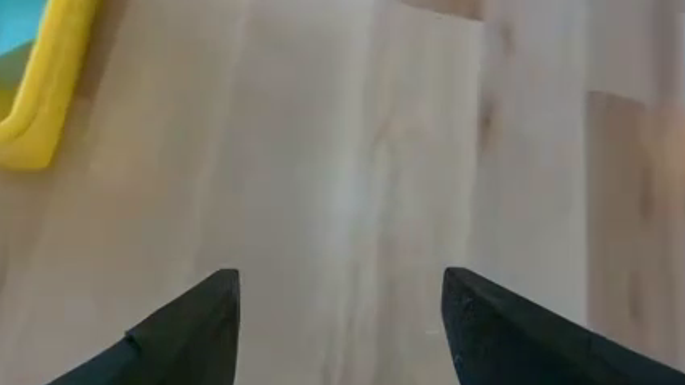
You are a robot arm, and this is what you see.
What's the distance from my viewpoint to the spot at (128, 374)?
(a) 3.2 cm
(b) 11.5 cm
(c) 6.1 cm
(c)
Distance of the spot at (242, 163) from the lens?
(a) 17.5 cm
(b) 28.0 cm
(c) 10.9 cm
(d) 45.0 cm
(a)
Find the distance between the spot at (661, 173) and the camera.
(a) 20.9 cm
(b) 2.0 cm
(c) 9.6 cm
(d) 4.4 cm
(a)
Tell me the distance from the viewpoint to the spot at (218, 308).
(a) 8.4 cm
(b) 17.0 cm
(a)
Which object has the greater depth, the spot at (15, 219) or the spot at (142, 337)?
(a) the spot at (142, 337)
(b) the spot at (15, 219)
(b)
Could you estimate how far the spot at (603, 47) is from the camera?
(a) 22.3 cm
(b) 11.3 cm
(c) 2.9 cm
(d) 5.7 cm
(a)
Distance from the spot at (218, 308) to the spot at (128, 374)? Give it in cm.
2.4 cm
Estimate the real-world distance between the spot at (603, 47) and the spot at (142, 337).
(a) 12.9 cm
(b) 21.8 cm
(b)
